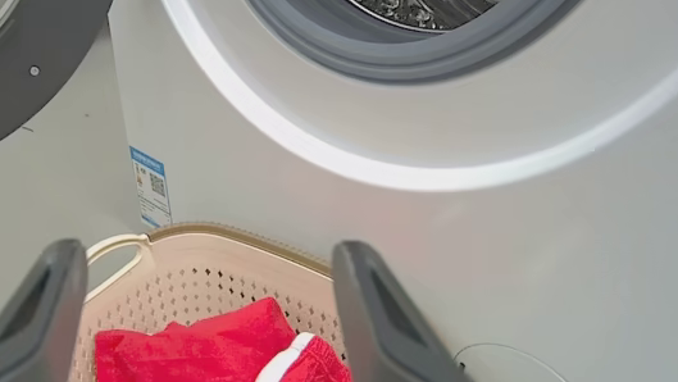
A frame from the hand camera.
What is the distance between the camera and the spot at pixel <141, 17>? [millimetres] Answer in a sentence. The spot at pixel <141, 17> lies at roughly 568 mm from the camera.
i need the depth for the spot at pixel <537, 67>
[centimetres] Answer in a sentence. The distance between the lens and the spot at pixel <537, 67> is 41.2 cm.
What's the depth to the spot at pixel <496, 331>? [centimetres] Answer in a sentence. The distance between the lens and the spot at pixel <496, 331> is 48.2 cm.
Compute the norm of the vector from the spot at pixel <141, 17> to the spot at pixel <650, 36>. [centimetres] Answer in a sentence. The distance from the spot at pixel <141, 17> to the spot at pixel <650, 36> is 39.5 cm.
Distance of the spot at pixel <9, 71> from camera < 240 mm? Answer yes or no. No
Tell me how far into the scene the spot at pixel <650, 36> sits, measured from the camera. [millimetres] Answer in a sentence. The distance between the lens and the spot at pixel <650, 36> is 368 mm.
